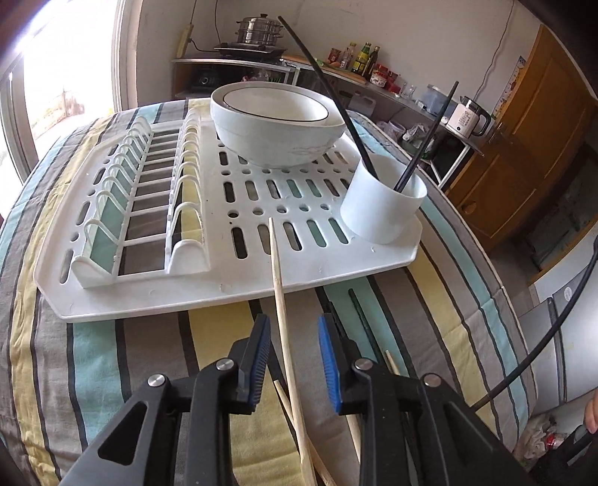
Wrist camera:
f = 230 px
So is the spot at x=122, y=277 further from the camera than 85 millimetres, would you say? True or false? True.
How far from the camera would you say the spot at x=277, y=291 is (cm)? I'd say 15.7 centimetres.
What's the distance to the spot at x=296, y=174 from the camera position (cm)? 25.4 centimetres from the camera.
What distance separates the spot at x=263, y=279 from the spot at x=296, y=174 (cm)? The distance is about 14.8 centimetres.
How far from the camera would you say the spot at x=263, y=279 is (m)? 0.164 metres, roughly.
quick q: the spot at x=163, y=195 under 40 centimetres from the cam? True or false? True.
